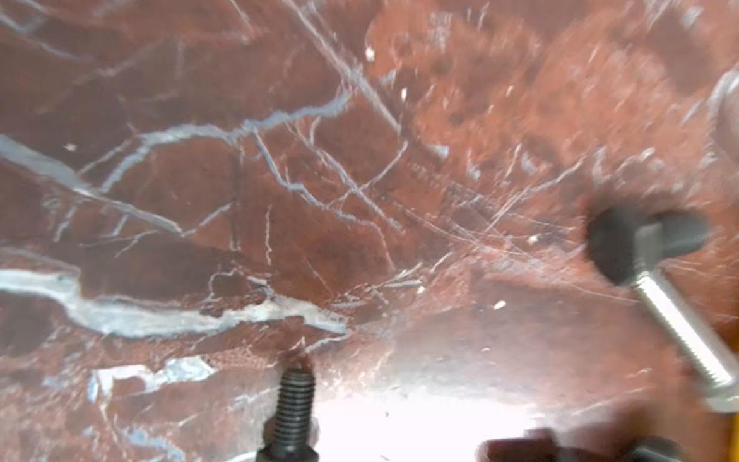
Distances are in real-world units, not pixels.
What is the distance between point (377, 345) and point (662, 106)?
0.134 metres

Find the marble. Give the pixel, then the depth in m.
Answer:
(146, 87), 0.138 m

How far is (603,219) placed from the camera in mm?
142

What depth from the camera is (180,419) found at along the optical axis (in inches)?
5.68

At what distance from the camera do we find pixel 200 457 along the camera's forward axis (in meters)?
0.145

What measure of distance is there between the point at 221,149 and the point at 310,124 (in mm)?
28

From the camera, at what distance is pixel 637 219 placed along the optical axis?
131 millimetres

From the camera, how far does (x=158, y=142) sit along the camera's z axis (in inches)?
5.49

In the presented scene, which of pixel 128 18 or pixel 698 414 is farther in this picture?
pixel 698 414

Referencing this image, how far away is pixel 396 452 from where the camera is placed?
0.493 ft

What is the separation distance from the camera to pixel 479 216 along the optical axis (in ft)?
0.485

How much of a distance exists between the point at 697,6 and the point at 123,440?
0.245 m

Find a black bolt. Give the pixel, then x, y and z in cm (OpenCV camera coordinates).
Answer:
[289, 434], at (-2.5, 6.2, 13.7)

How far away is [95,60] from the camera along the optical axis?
137mm

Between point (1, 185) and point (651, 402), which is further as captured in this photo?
point (651, 402)

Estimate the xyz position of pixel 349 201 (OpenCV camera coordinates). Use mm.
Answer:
(-6, -9, 144)

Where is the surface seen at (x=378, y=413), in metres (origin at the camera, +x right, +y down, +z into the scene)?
(0.004, 0.062, 0.149)

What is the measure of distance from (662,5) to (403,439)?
0.576 feet
